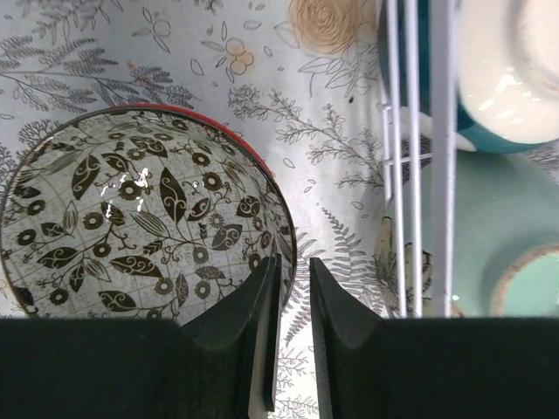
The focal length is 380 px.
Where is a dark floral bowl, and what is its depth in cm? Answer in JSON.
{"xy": [146, 218], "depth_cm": 19.3}
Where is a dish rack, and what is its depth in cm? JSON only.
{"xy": [445, 216], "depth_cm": 11.6}
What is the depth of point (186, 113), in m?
0.14
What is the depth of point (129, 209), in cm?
18.9
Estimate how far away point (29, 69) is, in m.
0.18
